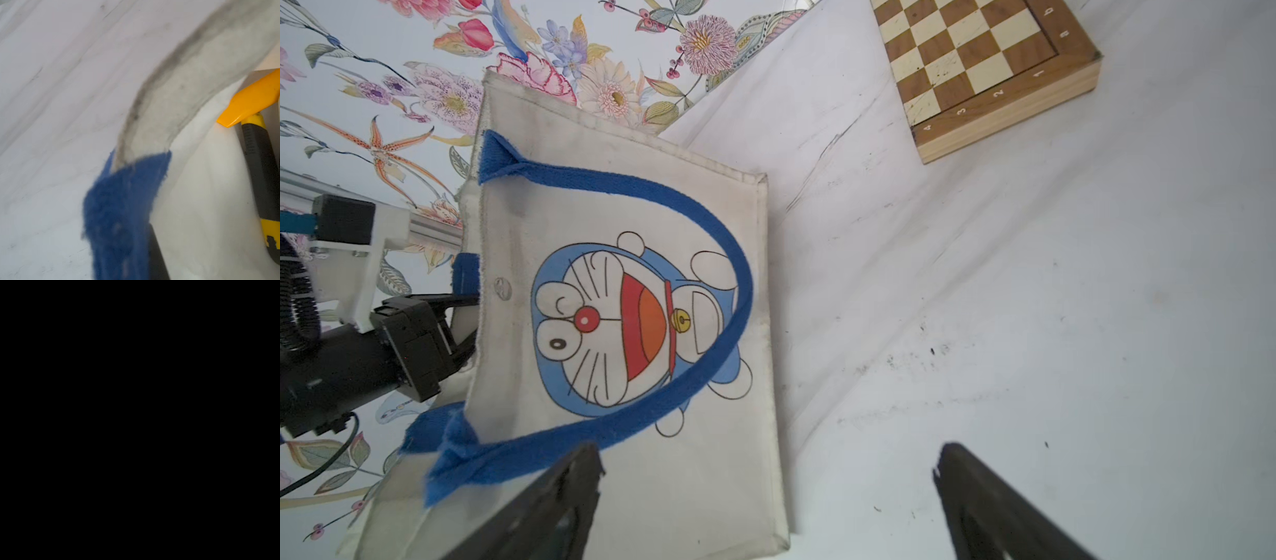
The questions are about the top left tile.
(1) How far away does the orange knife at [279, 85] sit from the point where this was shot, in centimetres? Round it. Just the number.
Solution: 19
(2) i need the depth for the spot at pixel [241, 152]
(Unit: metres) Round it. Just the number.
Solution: 0.22
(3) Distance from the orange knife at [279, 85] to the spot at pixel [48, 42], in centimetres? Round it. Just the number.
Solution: 29
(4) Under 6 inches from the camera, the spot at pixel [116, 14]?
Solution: no
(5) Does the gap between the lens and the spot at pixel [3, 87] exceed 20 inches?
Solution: no
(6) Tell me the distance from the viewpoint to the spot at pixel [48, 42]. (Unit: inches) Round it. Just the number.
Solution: 11
